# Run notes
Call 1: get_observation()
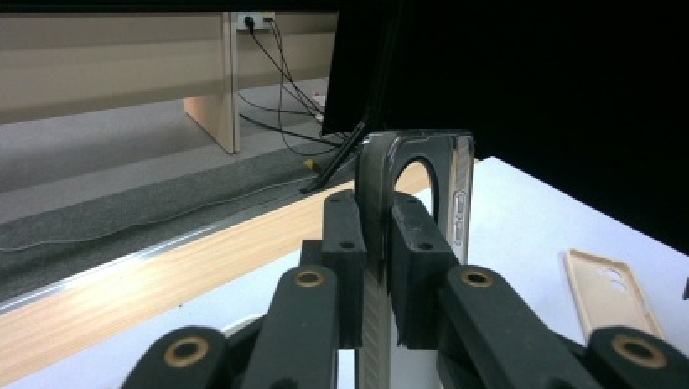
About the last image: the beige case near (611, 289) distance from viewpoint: 451 millimetres.
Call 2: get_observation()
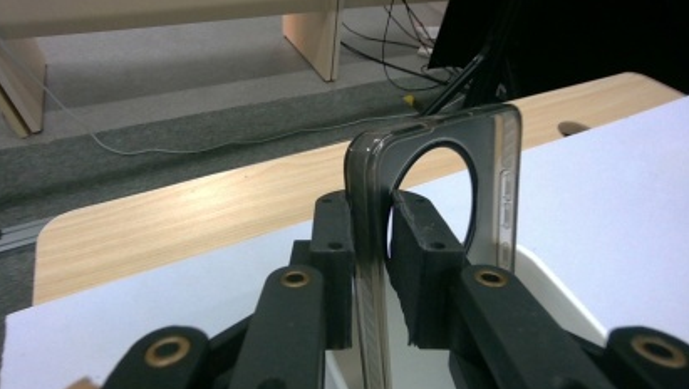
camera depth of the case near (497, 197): 120 millimetres.
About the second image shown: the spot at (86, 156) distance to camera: 1272 millimetres.
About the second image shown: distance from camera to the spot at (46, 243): 273 millimetres.
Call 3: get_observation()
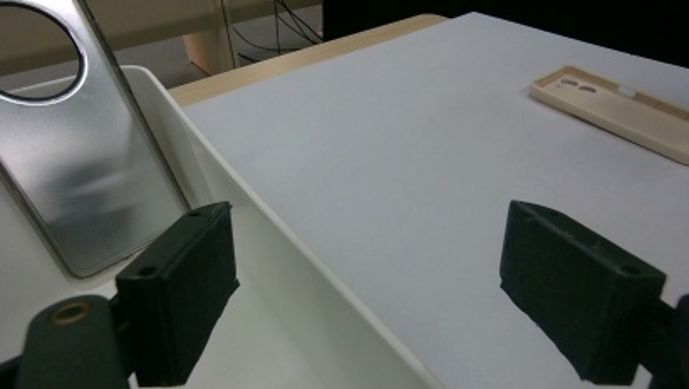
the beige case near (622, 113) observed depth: 377 millimetres.
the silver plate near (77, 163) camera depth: 213 millimetres.
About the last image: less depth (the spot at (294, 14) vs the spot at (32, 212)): The spot at (32, 212).
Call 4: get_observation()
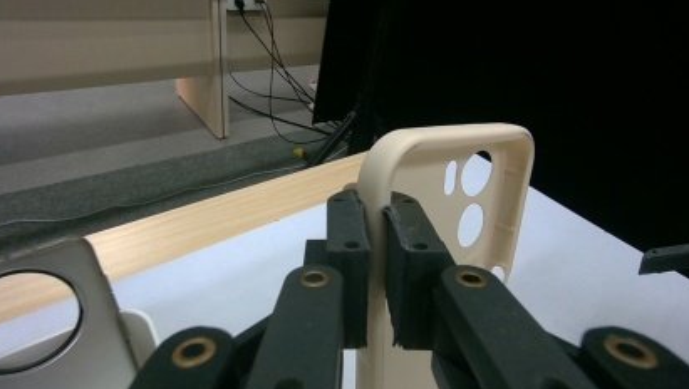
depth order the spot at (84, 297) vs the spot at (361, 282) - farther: The spot at (84, 297).
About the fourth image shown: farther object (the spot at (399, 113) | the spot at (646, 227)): The spot at (399, 113).
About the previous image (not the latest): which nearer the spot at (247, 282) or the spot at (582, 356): The spot at (582, 356).
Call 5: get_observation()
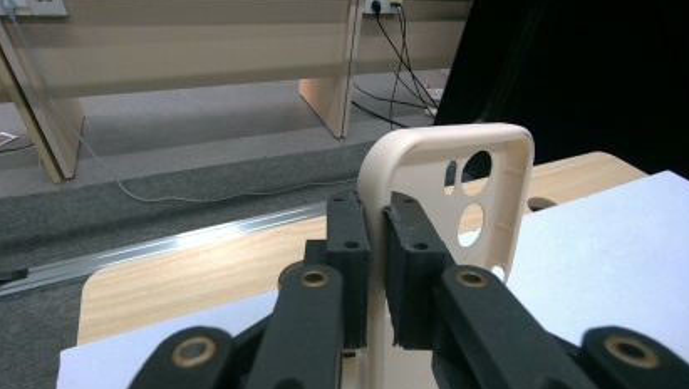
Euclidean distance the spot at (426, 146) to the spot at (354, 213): 45 millimetres.
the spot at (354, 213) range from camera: 97 millimetres.
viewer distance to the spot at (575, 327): 332 millimetres.
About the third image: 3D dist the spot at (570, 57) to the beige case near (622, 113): 145 millimetres.
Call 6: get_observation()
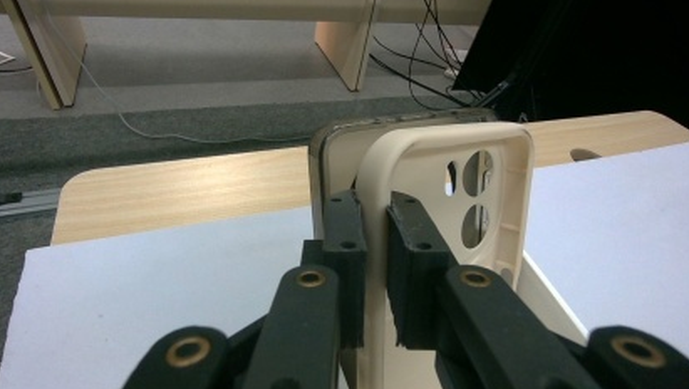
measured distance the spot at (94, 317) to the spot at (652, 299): 391 millimetres.
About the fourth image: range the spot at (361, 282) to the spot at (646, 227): 1133 millimetres.
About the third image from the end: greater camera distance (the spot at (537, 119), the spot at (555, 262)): The spot at (537, 119).
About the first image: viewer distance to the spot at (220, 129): 1812 millimetres.
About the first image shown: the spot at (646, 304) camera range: 430 millimetres.
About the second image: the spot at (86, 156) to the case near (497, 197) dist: 1510 millimetres.
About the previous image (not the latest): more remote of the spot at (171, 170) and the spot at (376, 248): The spot at (171, 170).
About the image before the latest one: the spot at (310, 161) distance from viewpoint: 1676 millimetres.
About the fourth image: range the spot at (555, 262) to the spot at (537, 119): 745 millimetres.
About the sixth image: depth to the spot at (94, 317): 207 millimetres.
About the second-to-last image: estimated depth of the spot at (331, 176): 1608 millimetres.
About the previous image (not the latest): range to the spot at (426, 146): 126 millimetres.
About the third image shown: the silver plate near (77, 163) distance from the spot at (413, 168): 238 millimetres.
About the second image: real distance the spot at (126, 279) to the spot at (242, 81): 1597 millimetres.
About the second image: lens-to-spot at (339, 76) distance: 1789 millimetres.
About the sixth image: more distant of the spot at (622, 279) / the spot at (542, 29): The spot at (542, 29).
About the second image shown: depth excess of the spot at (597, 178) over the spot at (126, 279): 115 millimetres.
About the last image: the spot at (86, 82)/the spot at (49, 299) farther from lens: The spot at (86, 82).
